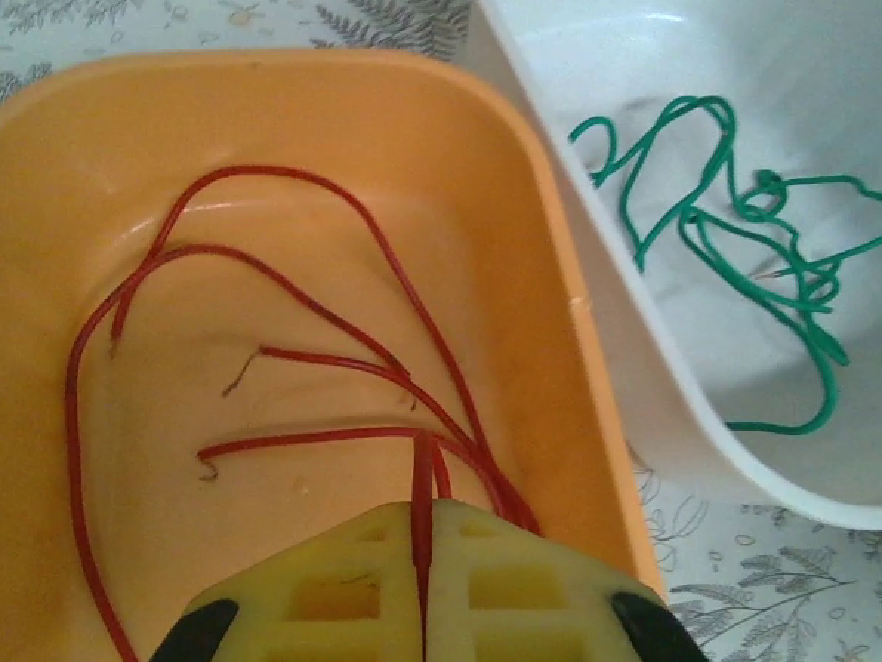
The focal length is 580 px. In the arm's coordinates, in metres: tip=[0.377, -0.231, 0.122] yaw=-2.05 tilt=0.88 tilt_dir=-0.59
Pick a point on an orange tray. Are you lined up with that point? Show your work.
Orange tray: at (55, 196)
Spot straight below the gripper: (383, 558)
Gap right in the image ≈ -0.104 m
Gap up in the image ≈ 0.101 m
Image right, in the arm's axes = (cos(yaw), sin(yaw)) = (cos(-2.05), sin(-2.05)) = (-0.461, -0.887)
Image up, in the arm's axes = (-sin(yaw), cos(yaw)) = (0.887, -0.461)
Move = gap right × image right + gap up × image up = -0.104 × (-0.461, -0.887) + 0.101 × (0.887, -0.461) = (0.138, 0.046) m
Goal = tip + move = (0.377, -0.231) + (0.138, 0.046) = (0.515, -0.185) m
Length of the move = √(0.138² + 0.046²) = 0.145 m
Lined up (within 0.02 m)? 0.145 ≥ 0.02, so no
